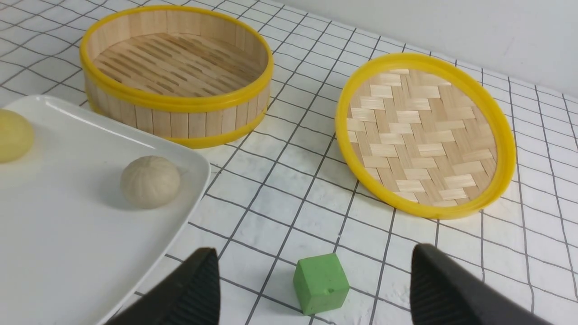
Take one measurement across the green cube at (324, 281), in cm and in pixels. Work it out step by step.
Physical size ≈ 4.6 cm
Opposite edges: (295, 290), (346, 276)
Apparent size = √((346 − 295)² + (290 − 276)²) = 53 px
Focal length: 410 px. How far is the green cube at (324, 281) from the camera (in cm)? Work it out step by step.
Depth = focal length × physical size ÷ apparent size = 410 × 4.6 ÷ 53 = 35.6 cm
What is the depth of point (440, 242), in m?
0.430
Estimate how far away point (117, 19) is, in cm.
53.0
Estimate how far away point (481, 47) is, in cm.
73.5
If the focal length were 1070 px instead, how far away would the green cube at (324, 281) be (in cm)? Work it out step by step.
Depth = focal length × physical size ÷ apparent size = 1070 × 4.6 ÷ 53 = 92.9 cm
